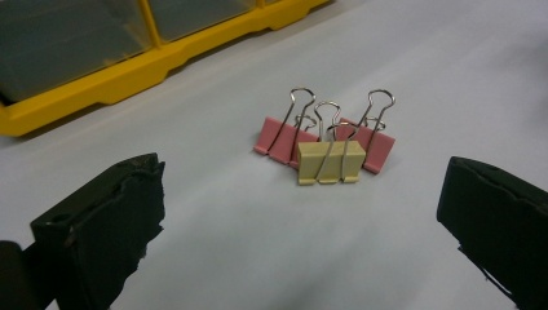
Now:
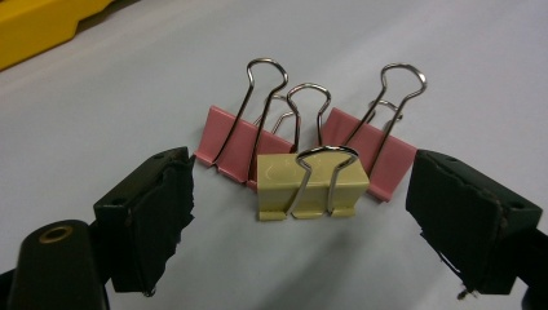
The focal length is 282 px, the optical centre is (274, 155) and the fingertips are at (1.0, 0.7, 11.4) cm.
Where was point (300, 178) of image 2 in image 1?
[325, 149]
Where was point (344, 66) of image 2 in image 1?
[349, 92]
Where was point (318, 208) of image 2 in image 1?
[335, 177]
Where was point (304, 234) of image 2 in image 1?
[327, 194]
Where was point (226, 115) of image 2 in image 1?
[276, 122]
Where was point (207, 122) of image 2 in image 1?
[263, 126]
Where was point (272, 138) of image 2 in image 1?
[305, 134]
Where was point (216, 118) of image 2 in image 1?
[269, 123]
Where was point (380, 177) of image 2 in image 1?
[372, 158]
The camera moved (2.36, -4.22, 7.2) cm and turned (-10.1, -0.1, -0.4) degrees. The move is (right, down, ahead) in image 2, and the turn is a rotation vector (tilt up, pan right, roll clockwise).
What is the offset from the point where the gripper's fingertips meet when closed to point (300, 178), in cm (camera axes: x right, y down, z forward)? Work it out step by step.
Same point in image 1: (325, 149)
Lens distortion: small
Corrected for the turn = (325, 149) rotated by (10.1, 0.1, 0.4) degrees = (327, 99)
Disparity in y = 99 - 178 = -79 px
Pixels from centre = 99 - 155 = -56 px
Depth = (focal length × move down - pixels from centre × move ahead) / disparity = (282 × (-4.22) - (-56) × 7.2) / (-79) = (-1190.04 - (-403.2)) / (-79) = -786.84 / (-79) = 10.0 cm
Right of the camera = (x - centre x) × depth / focal length = (300 - 274) × 10.0 / 282 = 0.9 cm
Down from the camera = (y - centre y) × depth / focal length = (178 - 155) × 10.0 / 282 = 0.8 cm
From the fingertips = (right, down, depth) - fingertips = (0.9, 0.8, 10.0) - (1.0, 0.7, 11.4) = (-0.1, 0.1, -1.4) cm
Would closing now pinch that exact spot? yes
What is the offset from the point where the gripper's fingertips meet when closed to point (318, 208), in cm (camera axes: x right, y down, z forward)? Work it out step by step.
Same point in image 1: (335, 177)
Lens distortion: small
Corrected for the turn = (335, 177) rotated by (10.1, 0.1, 0.4) degrees = (336, 128)
Disparity in y = 128 - 208 = -80 px
Pixels from centre = 128 - 155 = -27 px
Depth = (focal length × move down - pixels from centre × move ahead) / disparity = (282 × (-4.22) - (-27) × 7.2) / (-80) = (-1190.04 - (-194.4)) / (-80) = -995.64 / (-80) = 12.4 cm
Right of the camera = (x - centre x) × depth / focal length = (318 - 274) × 12.4 / 282 = 1.9 cm
Down from the camera = (y - centre y) × depth / focal length = (208 - 155) × 12.4 / 282 = 2.3 cm
From the fingertips = (right, down, depth) - fingertips = (1.9, 2.3, 12.4) - (1.0, 0.7, 11.4) = (0.9, 1.6, 1.0) cm
Would closing now pinch that exact spot? no
